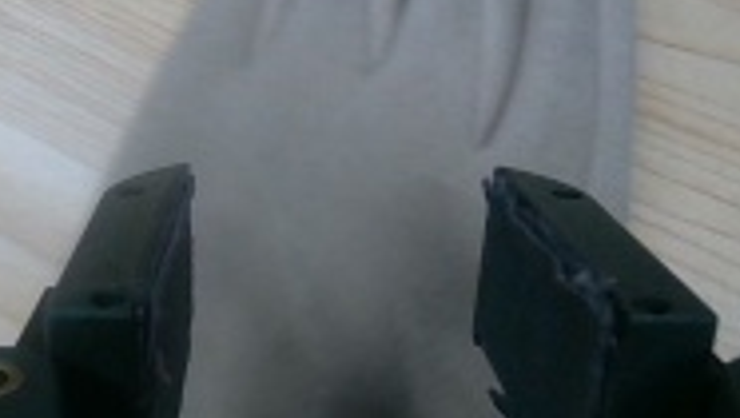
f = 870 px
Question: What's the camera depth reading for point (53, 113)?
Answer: 154 mm.

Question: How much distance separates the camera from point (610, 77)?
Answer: 169 mm.

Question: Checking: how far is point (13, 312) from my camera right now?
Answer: 135 mm.

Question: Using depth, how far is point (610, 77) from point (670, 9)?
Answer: 29 mm.

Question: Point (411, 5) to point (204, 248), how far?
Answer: 68 mm.

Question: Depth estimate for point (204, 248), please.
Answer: 132 mm.

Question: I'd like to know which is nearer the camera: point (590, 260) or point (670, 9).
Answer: Point (590, 260).

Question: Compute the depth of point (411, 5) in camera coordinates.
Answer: 170 mm.

